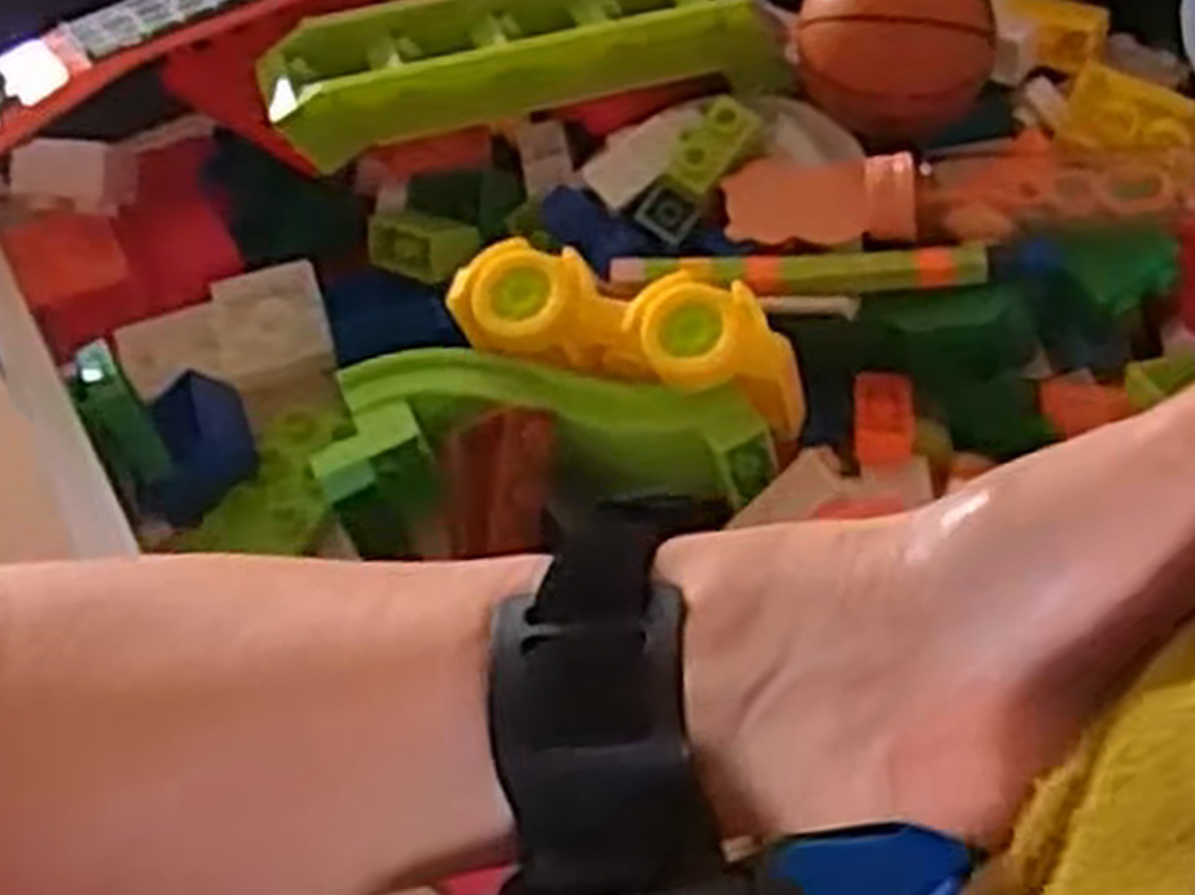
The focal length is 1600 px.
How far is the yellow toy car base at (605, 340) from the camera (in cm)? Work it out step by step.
Edges: (446, 290), (806, 403)
Physical size ~ 10.0 cm
Size in the image = sqrt((806 - 446)**2 + (403 - 290)**2) = 377 px
Distance = focal length * physical size / size in the image = 1600 * 10.0 / 377 = 42.4 cm
